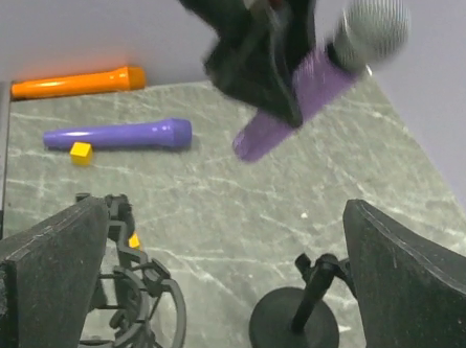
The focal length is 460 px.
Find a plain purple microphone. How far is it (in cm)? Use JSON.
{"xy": [169, 133], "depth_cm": 73.4}
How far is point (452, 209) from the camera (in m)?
0.749
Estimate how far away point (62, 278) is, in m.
0.113
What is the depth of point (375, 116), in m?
0.881
